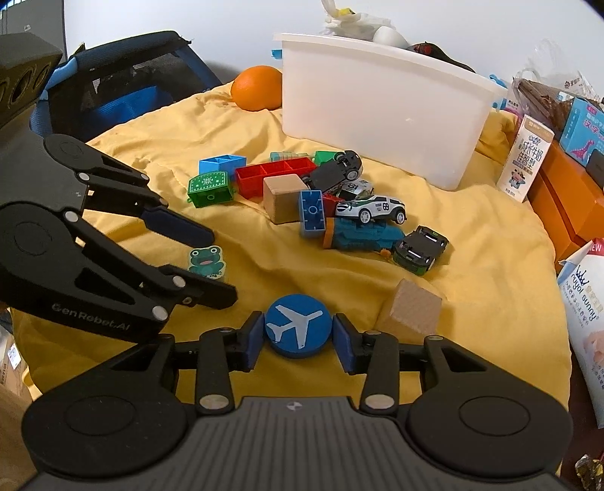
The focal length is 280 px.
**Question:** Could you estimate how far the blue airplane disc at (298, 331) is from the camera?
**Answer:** That's 13.9cm.

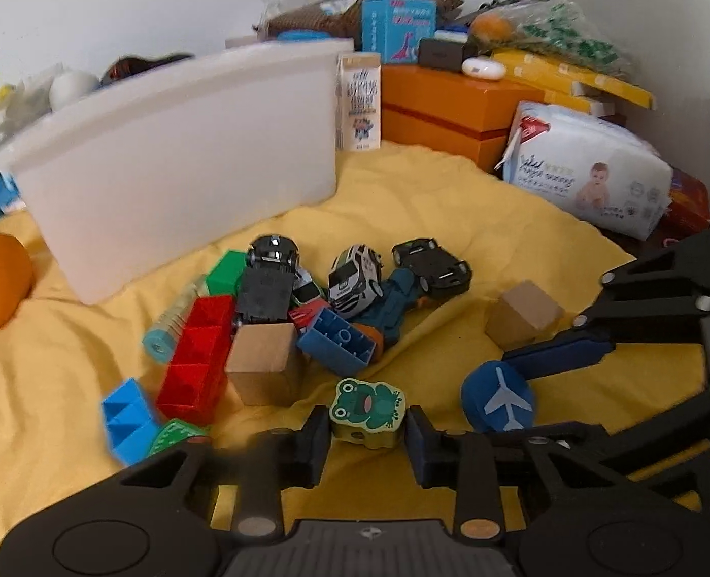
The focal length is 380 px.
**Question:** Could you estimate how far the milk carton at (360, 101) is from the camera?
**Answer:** That's 38.9cm.

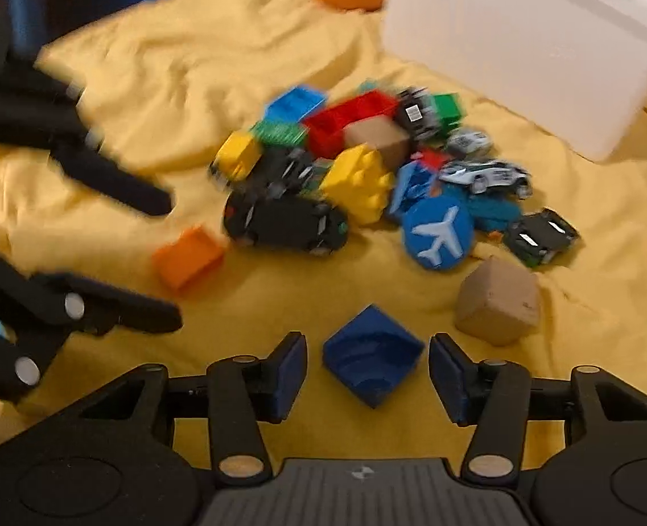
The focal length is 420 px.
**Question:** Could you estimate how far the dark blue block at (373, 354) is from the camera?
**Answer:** That's 17.4cm.

